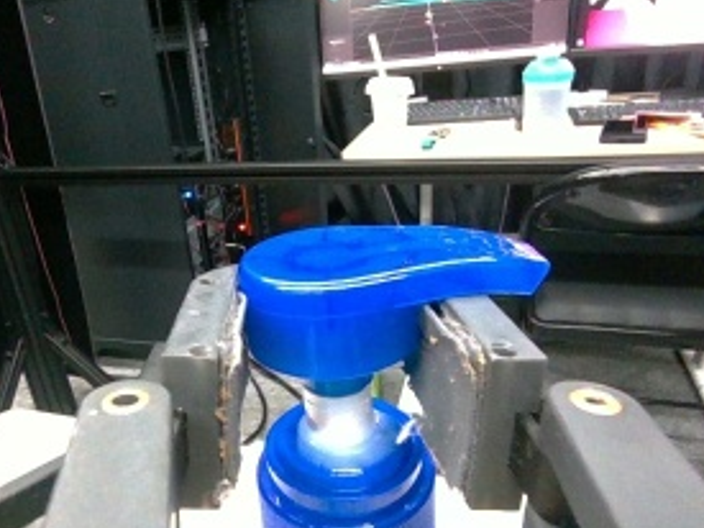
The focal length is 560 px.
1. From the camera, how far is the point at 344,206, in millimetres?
Roughly 2062 millimetres from the viewpoint.
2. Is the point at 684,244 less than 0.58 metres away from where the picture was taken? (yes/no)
No.
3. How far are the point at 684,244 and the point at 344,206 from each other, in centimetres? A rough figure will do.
Around 109 centimetres.
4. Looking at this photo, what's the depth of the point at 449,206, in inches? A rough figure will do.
It's roughly 75 inches from the lens.
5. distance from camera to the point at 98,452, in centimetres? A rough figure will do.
Maybe 6 centimetres.
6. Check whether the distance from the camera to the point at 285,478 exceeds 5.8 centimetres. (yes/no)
Yes.
